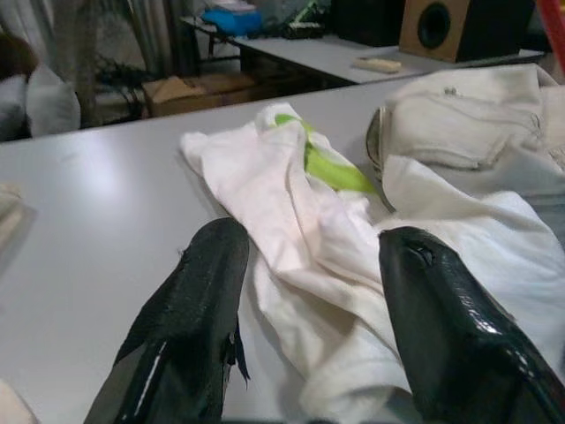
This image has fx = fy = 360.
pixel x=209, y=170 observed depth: 404 mm
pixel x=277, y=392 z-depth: 210 mm
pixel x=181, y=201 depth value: 382 mm
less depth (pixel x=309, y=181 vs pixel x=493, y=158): Pixel x=493, y=158
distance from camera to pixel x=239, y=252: 92 mm
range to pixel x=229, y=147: 471 mm
